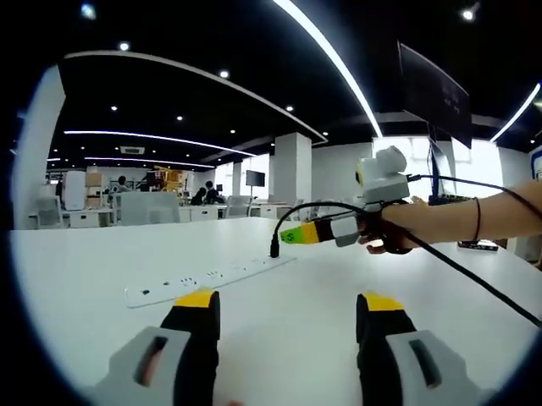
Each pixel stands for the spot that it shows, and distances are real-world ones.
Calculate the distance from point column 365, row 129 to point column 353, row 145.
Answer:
81 centimeters
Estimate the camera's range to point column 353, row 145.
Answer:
485 centimeters
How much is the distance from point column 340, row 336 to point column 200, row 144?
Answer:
575 centimeters
